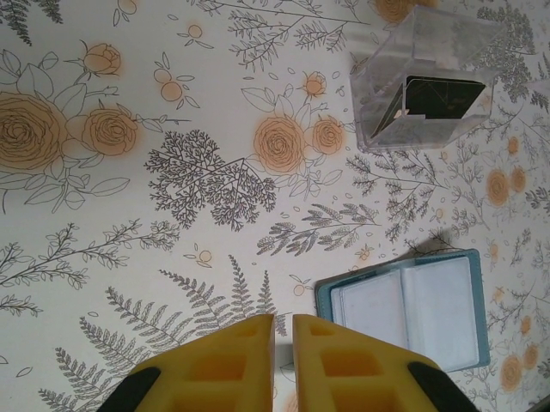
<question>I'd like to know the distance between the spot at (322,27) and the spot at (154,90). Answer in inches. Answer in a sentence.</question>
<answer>The straight-line distance between the spot at (322,27) and the spot at (154,90) is 5.4 in.</answer>
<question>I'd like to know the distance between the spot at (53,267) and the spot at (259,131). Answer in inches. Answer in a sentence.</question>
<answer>The straight-line distance between the spot at (53,267) and the spot at (259,131) is 5.7 in.</answer>
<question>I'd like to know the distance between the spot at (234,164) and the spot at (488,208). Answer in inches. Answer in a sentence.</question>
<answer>The straight-line distance between the spot at (234,164) and the spot at (488,208) is 11.0 in.</answer>
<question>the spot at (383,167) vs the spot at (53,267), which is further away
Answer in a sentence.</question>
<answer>Depth comparison of the spot at (383,167) and the spot at (53,267): the farther is the spot at (383,167).</answer>
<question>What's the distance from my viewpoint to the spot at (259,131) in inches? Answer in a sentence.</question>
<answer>The distance from the camera to the spot at (259,131) is 8.9 in.</answer>
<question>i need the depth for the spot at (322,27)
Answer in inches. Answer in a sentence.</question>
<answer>In camera coordinates, the spot at (322,27) has a depth of 9.9 in.</answer>
